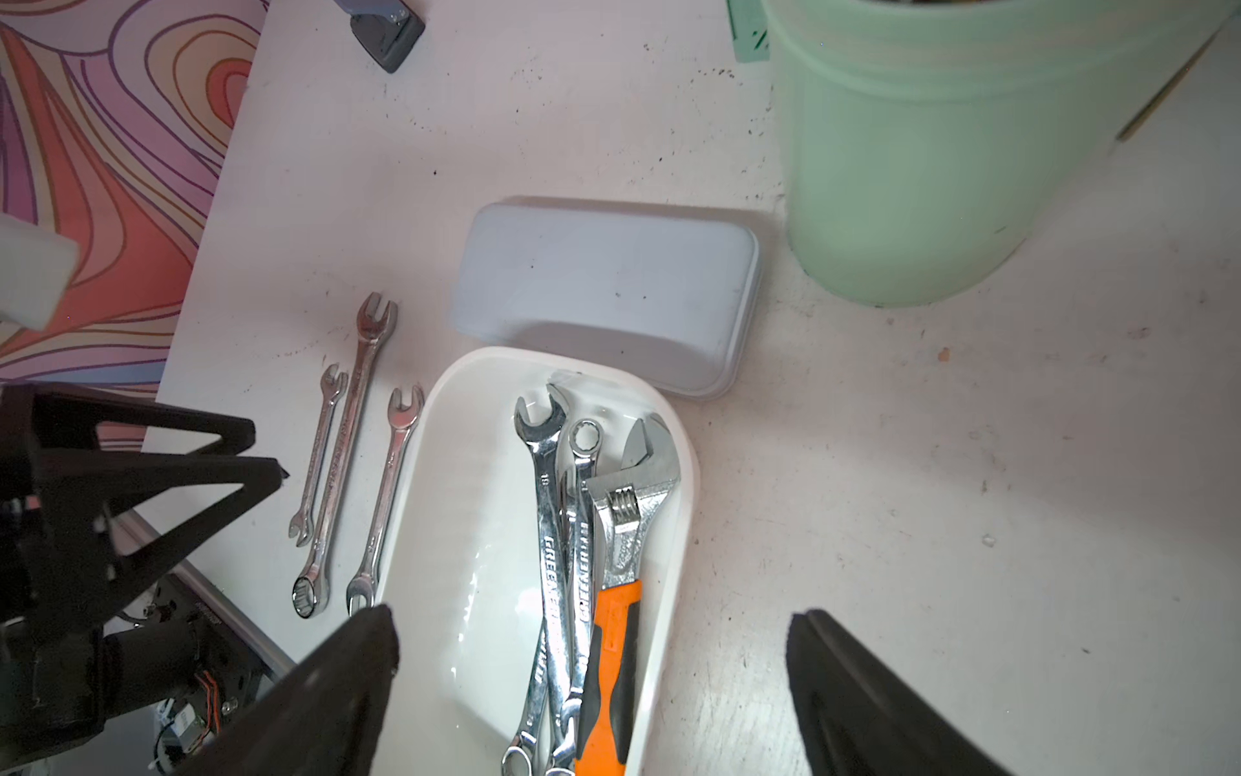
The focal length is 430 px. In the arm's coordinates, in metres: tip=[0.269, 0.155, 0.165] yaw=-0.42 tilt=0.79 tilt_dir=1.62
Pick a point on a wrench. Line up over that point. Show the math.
Wrench: pixel (372, 327)
Where the gripper would land: (728, 551)
Error right in the picture: about -0.297 m
Error up in the picture: about 0.161 m
Picture right, in the arm's axes = (cos(yaw), sin(yaw)) = (cos(-0.42), sin(-0.42)) = (0.913, -0.408)
Picture up, in the arm's axes = (-sin(yaw), cos(yaw)) = (0.408, 0.913)
Move = error right * picture right + error up * picture up = -0.297 * (0.913, -0.408) + 0.161 * (0.408, 0.913) = (-0.205, 0.268) m
Target = tip + move = (0.269, 0.155) + (-0.205, 0.268) = (0.064, 0.423) m
Length of the move = sqrt((-0.205)^2 + 0.268^2) = 0.337 m
Lined up to begin with (within 0.02 m)? 0.337 >= 0.02, so no
